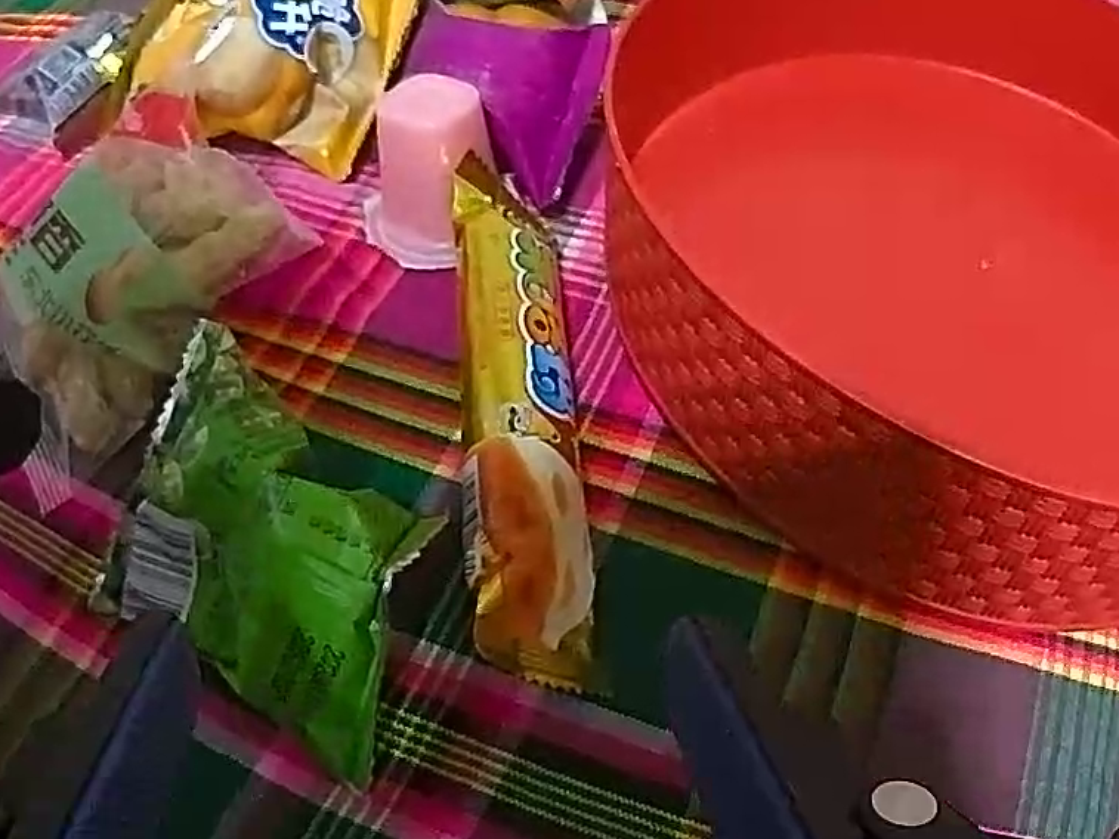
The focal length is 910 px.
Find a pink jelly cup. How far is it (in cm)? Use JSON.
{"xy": [420, 164], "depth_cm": 23.0}
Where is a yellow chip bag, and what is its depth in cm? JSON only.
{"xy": [296, 48], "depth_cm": 26.5}
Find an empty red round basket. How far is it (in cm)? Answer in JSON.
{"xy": [992, 300], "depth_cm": 20.8}
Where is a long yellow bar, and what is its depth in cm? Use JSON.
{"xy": [524, 417], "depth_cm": 17.9}
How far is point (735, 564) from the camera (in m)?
0.180
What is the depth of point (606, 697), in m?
0.167
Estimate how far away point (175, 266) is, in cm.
19.8
